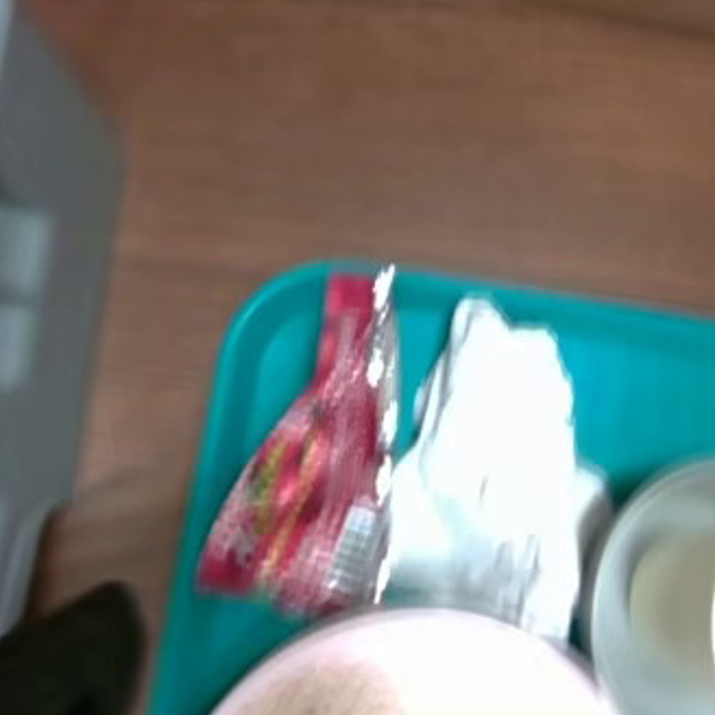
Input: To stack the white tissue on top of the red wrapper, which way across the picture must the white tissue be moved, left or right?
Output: Left
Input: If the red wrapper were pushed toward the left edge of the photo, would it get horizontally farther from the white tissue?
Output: Yes
